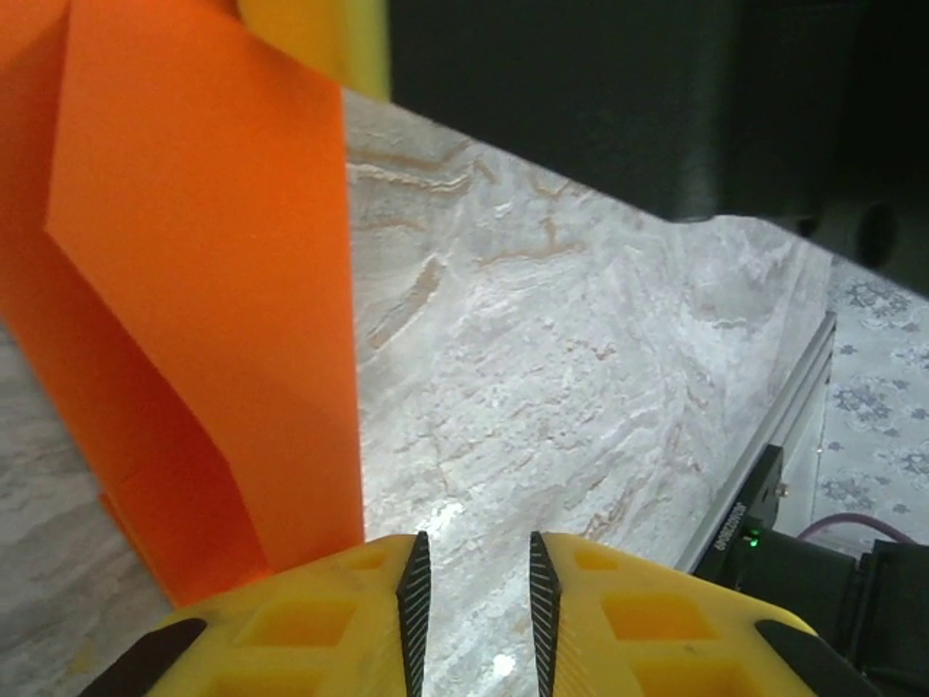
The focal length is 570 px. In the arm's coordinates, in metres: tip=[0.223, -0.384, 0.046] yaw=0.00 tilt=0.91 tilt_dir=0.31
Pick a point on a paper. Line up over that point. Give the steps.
Paper: pixel (203, 291)
Going straight down, the gripper lands at: (361, 508)
Error right in the image ≈ -0.026 m
Error up in the image ≈ 0.044 m
Image right, in the arm's axes = (cos(yaw), sin(yaw)) = (cos(0.00), sin(0.00)) = (1.000, 0.000)
Image up, in the arm's axes = (-sin(yaw), cos(yaw)) = (0.000, 1.000)
Move = error right × image right + error up × image up = -0.026 × (1.000, 0.000) + 0.044 × (0.000, 1.000) = (-0.026, 0.044) m
Target = tip + move = (0.223, -0.384) + (-0.026, 0.044) = (0.197, -0.340) m
Distance to move = √((-0.026)² + 0.044²) = 0.051 m
Lined up before moving (within 0.02 m)? 0.051 ≥ 0.02, so no
